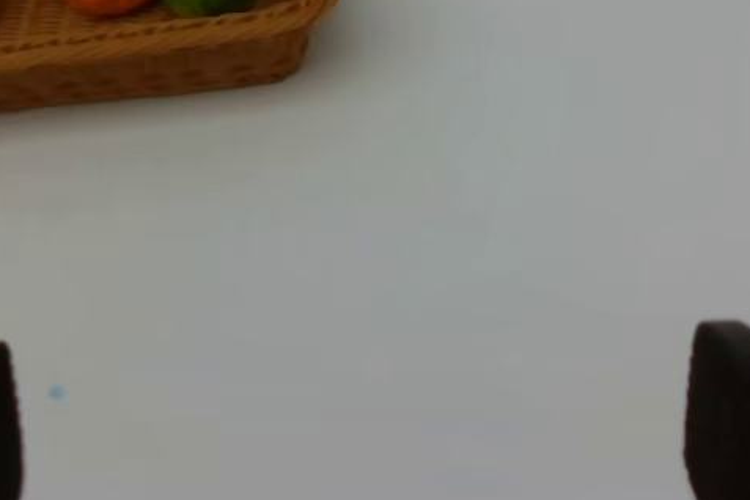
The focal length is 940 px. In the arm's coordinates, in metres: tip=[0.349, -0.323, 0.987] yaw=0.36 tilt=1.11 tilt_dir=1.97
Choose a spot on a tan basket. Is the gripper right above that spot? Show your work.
Tan basket: pixel (22, 52)
Spot straight below the gripper: below the picture
Offset right in the picture ~ -0.177 m
Offset up in the picture ~ 0.309 m
Picture right, in the arm's axes = (cos(yaw), sin(yaw)) = (cos(0.36), sin(0.36)) = (0.936, 0.352)
Picture up, in the arm's axes = (-sin(yaw), cos(yaw)) = (-0.352, 0.936)
Move = offset right * picture right + offset up * picture up = -0.177 * (0.936, 0.352) + 0.309 * (-0.352, 0.936) = (-0.274, 0.227) m
Goal = tip + move = (0.349, -0.323) + (-0.274, 0.227) = (0.075, -0.096) m
Distance to move = sqrt((-0.274)**2 + 0.227**2) = 0.356 m
Lined up (within 0.02 m)? 0.356 >= 0.02, so no
